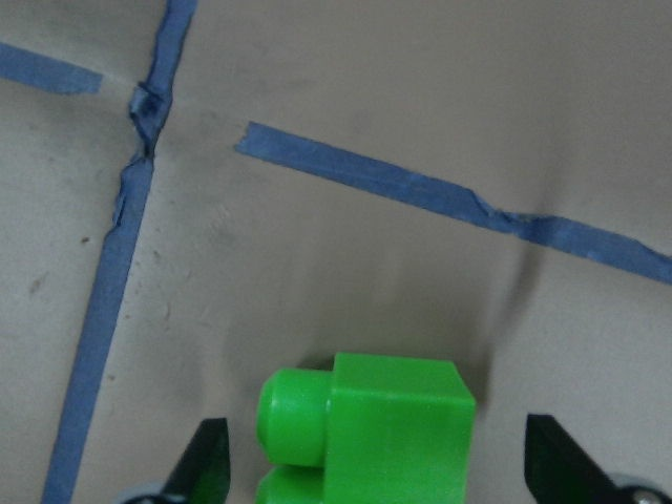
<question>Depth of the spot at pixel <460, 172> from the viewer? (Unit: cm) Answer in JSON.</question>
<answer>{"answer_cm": 15.0}</answer>
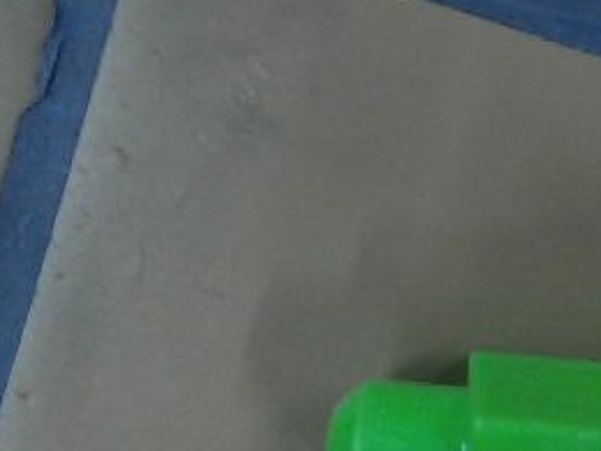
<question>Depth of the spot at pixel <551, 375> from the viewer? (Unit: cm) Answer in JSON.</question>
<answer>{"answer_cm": 16.4}</answer>
